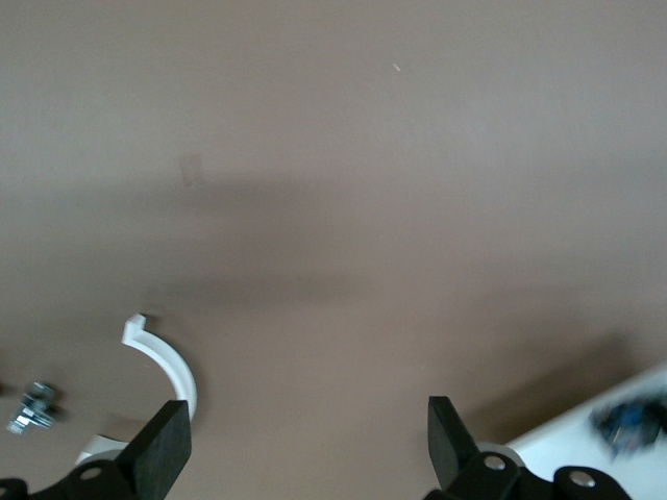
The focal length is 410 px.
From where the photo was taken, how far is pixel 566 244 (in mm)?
408

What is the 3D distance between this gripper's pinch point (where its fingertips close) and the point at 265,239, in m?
0.266

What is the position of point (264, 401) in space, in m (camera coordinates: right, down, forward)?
(-0.082, 0.167, 0.458)

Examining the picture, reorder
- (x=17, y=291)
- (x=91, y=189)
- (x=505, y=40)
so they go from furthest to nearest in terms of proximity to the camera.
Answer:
(x=17, y=291) → (x=91, y=189) → (x=505, y=40)

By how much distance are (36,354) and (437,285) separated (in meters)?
0.446

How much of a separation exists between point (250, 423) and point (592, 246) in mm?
418

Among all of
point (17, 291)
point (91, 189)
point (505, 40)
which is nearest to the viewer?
point (505, 40)

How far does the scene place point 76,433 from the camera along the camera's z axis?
471 millimetres

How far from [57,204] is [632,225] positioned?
579 millimetres

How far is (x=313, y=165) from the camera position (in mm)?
392

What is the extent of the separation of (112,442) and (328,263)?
335 mm

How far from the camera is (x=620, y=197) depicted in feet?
1.298

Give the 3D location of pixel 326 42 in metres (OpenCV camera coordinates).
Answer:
(-0.009, -0.193, 0.365)

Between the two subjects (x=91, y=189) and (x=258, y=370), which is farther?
(x=258, y=370)

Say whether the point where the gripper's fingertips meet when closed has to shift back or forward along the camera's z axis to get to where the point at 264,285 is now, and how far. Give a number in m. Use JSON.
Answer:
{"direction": "forward", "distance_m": 0.259}

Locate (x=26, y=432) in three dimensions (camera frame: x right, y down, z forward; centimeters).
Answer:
(-36.4, 21.0, 47.1)

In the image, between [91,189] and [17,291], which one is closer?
[91,189]

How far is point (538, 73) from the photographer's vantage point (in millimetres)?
369

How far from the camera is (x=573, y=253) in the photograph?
1.346 feet

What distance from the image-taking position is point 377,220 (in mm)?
404

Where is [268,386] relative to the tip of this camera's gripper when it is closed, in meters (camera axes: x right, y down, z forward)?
(-0.067, 0.087, 0.289)

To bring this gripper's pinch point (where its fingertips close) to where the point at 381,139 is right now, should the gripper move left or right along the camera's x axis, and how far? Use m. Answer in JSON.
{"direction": "right", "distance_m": 0.053}

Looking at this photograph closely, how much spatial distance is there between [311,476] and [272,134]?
1.296 feet

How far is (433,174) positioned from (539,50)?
144 mm

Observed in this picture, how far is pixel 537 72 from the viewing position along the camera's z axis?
1.210 ft

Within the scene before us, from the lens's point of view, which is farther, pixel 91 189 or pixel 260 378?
pixel 260 378

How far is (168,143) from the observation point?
1.273 feet
